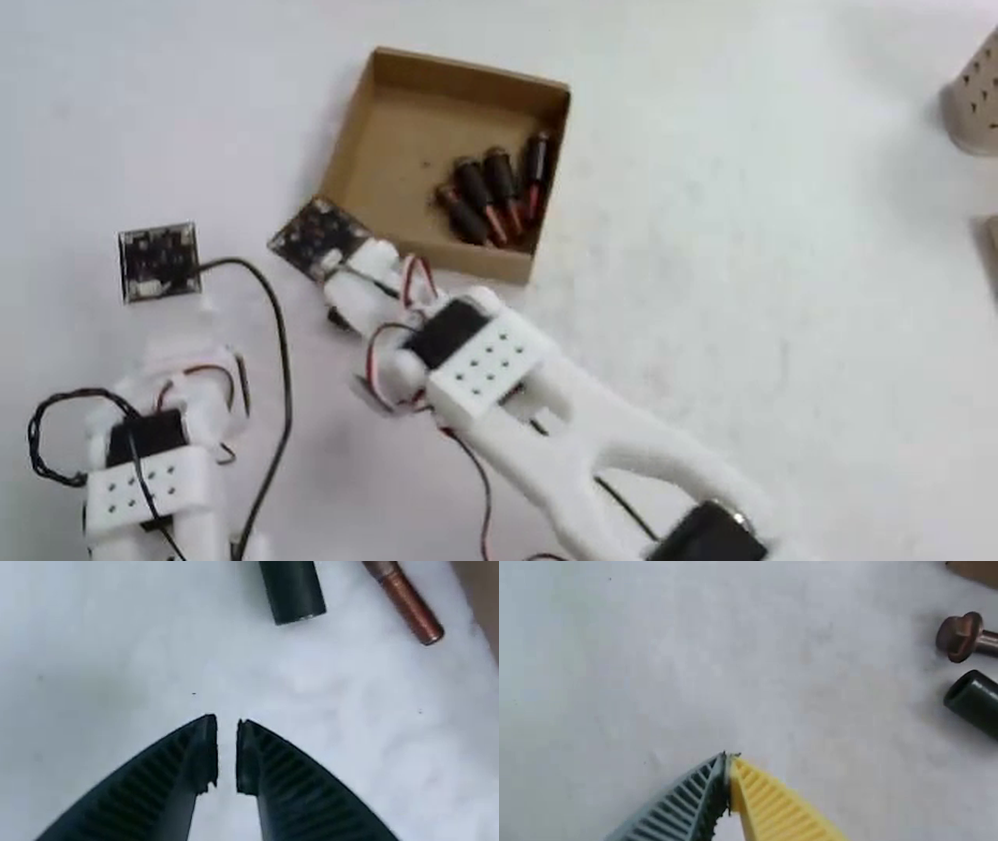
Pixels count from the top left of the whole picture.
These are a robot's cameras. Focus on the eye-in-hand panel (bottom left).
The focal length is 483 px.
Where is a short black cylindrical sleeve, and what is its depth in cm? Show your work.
Pixel: (288, 569)
Edges: (262, 574), (313, 561)
Size in pixels = sqrt((313 - 262)^2 + (574 - 561)^2) = 53 px
True size ≈ 1.8 cm
Distance = focal length * true size / size in pixels = 483 * 1.8 / 53 = 16.4 cm
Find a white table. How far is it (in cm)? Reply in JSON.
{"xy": [54, 616], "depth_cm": 17.0}
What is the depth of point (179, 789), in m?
0.108
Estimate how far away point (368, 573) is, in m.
0.172
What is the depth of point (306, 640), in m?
0.174
